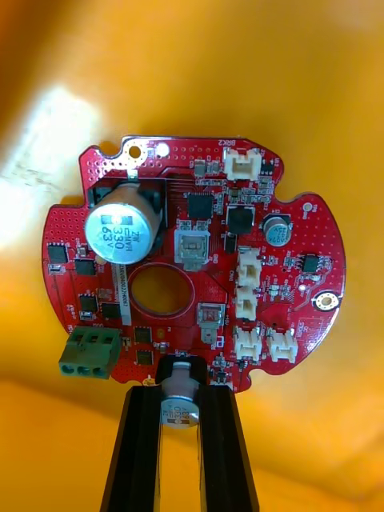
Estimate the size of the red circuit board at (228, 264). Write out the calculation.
Physical size ≈ 9.5 cm
Edges: (43, 261), (345, 267)
Size in the image = √((345 − 43)² + (267 − 261)²) = 302 px
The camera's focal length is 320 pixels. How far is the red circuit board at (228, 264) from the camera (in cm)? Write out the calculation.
Distance from the camera = focal length × physical size ÷ size in the image = 320 × 9.5 ÷ 302 = 10.1 cm
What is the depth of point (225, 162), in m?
0.085
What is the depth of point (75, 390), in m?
0.128
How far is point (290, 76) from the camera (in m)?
0.087
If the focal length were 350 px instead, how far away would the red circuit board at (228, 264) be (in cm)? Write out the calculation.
Distance from the camera = focal length × physical size ÷ size in the image = 350 × 9.5 ÷ 302 = 11.0 cm
